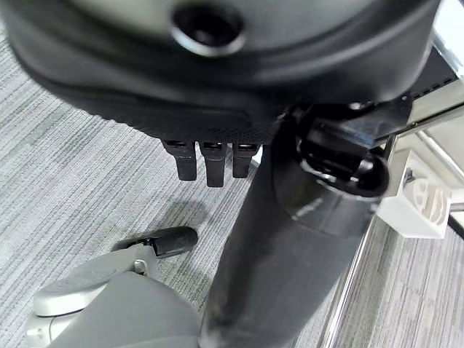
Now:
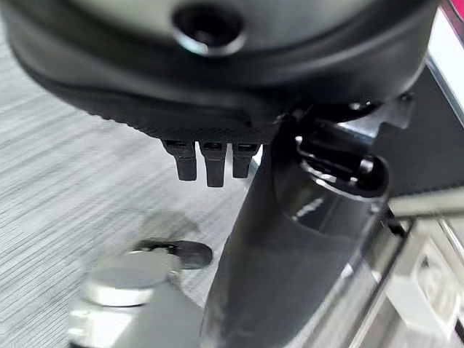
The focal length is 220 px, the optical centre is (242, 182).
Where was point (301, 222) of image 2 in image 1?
on the gripper
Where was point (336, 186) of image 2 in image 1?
on the gripper
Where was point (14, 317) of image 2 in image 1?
out of view
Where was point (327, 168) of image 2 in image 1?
on the gripper
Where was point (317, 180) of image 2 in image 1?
moved
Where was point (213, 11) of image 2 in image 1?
on the gripper
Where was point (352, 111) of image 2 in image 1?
on the gripper
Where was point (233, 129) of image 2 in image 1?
on the gripper
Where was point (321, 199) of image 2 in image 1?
on the gripper
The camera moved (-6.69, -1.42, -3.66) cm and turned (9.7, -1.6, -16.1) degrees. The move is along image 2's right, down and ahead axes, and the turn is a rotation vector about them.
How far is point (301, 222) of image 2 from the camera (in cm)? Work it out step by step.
Same point in image 1: it moves with the camera, so can't triangulate
Depth by eye ≈ 7.7 cm
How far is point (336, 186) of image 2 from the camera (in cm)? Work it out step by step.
Same point in image 1: it moves with the camera, so can't triangulate
Depth by eye ≈ 7.0 cm
